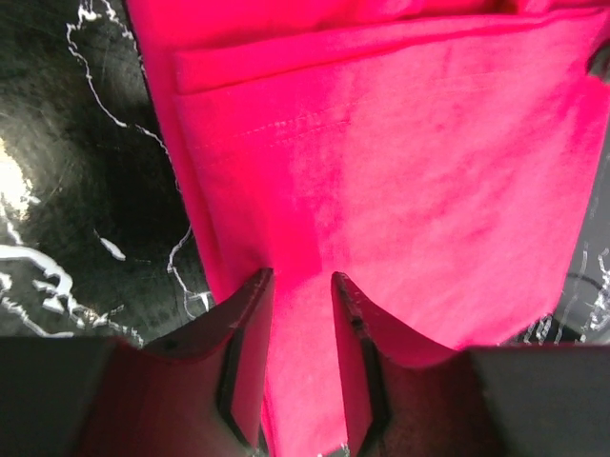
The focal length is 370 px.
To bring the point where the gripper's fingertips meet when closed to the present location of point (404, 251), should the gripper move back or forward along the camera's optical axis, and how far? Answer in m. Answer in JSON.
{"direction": "forward", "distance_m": 0.028}

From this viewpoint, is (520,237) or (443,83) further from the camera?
(520,237)

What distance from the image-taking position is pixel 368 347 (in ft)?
0.243

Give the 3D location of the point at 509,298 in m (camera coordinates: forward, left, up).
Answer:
(0.241, -0.133, -0.043)

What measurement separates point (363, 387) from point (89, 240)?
101 mm

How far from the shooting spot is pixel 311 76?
0.117 meters

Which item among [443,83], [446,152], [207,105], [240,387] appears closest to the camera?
[240,387]

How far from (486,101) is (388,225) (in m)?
0.069

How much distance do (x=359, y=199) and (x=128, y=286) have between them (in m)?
0.094

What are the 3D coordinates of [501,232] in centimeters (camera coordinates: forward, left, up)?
(20.7, -11.0, 0.0)

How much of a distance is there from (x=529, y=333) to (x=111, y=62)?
1.147ft

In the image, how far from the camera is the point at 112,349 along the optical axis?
0.116ft

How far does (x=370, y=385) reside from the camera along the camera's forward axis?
0.062m

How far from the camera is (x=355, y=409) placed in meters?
0.080

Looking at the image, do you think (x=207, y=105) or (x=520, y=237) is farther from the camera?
(x=520, y=237)

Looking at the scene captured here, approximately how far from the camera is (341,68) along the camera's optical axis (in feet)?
0.395

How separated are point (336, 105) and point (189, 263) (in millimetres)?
79

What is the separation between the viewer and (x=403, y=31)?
127 millimetres

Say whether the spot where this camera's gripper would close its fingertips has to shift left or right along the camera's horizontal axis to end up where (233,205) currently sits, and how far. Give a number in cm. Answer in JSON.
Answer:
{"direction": "left", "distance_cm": 2.3}

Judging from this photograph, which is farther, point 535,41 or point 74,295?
point 535,41

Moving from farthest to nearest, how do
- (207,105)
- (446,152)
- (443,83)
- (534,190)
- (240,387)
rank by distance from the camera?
(534,190), (446,152), (443,83), (207,105), (240,387)

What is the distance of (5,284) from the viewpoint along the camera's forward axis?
0.115m

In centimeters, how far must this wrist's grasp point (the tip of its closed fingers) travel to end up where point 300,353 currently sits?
4.4

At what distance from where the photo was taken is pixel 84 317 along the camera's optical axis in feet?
0.430

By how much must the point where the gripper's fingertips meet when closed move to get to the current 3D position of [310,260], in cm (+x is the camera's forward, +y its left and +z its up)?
(0.4, -0.3, 0.8)

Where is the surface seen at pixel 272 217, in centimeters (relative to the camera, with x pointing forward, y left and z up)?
(13.5, 1.2, 0.5)

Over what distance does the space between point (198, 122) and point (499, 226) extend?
0.560 feet
